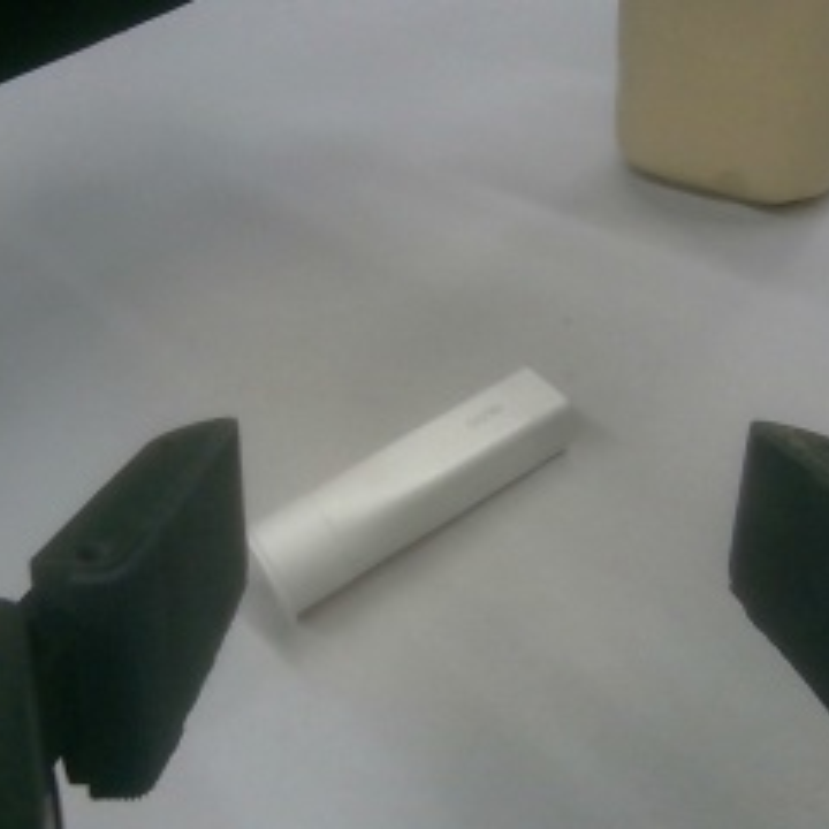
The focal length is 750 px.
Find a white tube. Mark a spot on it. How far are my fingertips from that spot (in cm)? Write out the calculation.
Where the fingertips would meet: pixel (479, 458), depth: about 11.2 cm
White tube: pixel (461, 457), depth: about 18.7 cm
Forward = object depth - fingertip depth = 18.7 - 11.2 = 7.5 cm
Right of the fingertips: about 0.1 cm
Down from the fingertips: about 0.4 cm
Straight-line distance = sqrt(forward^2 + right^2 + down^2) = sqrt(7.5^2 + 0.1^2 + 0.4^2) = 7.5 cm
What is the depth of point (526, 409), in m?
0.195
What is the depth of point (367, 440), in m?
0.224
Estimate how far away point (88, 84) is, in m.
0.436
